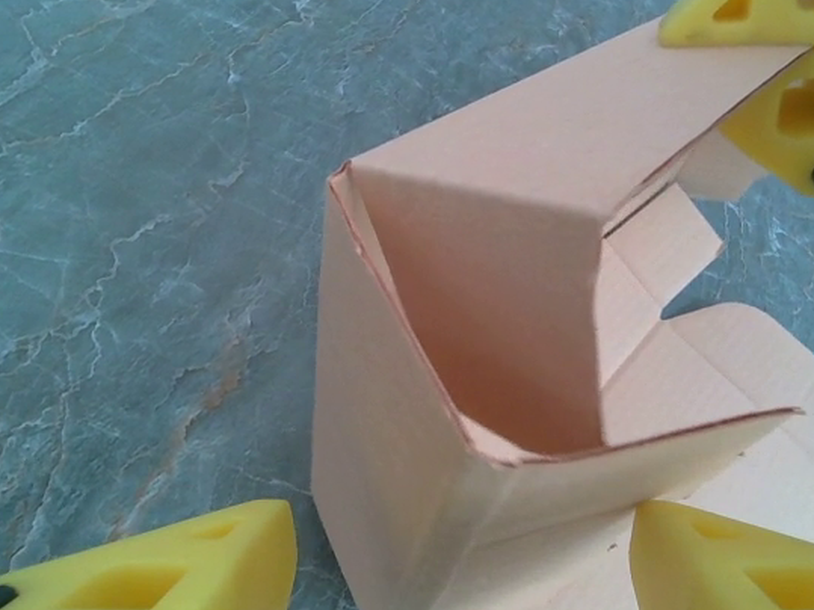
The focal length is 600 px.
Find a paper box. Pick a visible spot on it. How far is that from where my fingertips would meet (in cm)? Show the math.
Where the fingertips would meet: at (462, 527), depth ≈ 9.4 cm
Paper box: at (520, 317), depth ≈ 7.0 cm
Ahead = object depth - fingertip depth = 7.0 - 9.4 = -2.4 cm
Right of the fingertips ≈ 0.6 cm
Down from the fingertips ≈ -3.4 cm
Straight-line distance = sqrt(ahead^2 + right^2 + down^2) = sqrt((-2.4)^2 + 0.6^2 + (-3.4)^2) = 4.2 cm
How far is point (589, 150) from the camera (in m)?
0.070
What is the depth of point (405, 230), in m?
0.076
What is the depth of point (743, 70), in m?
0.088
